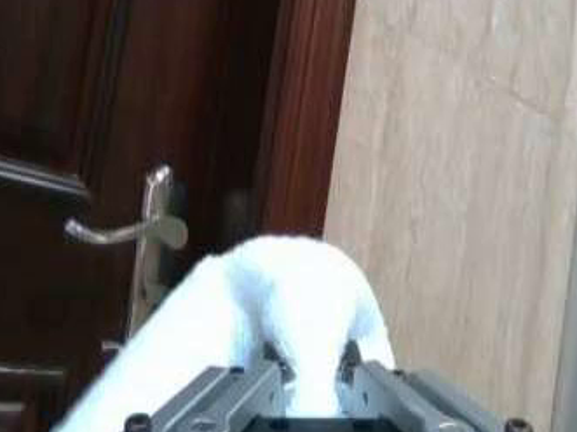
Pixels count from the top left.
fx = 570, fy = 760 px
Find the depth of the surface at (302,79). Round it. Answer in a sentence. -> The depth of the surface at (302,79) is 21 inches.
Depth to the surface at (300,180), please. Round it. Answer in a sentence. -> By my estimate, the surface at (300,180) is 21 inches from the camera.
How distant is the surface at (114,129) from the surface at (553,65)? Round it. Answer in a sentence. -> The distance of the surface at (553,65) from the surface at (114,129) is about 23 inches.
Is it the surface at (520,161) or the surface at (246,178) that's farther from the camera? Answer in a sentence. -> In terms of distance to the camera, between the surface at (520,161) and the surface at (246,178) the larger belongs to the surface at (520,161).
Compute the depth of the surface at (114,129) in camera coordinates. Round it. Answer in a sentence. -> Relative to the camera, the surface at (114,129) sits at a depth of 22 inches.
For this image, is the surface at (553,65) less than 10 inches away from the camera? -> no
